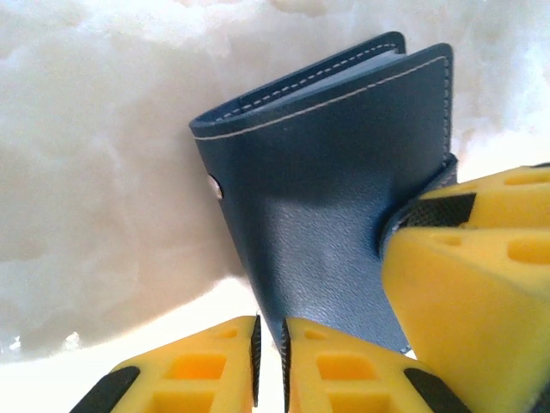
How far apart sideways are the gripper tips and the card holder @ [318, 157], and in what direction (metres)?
right 0.011 metres
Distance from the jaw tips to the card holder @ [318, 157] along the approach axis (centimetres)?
1.2 centimetres
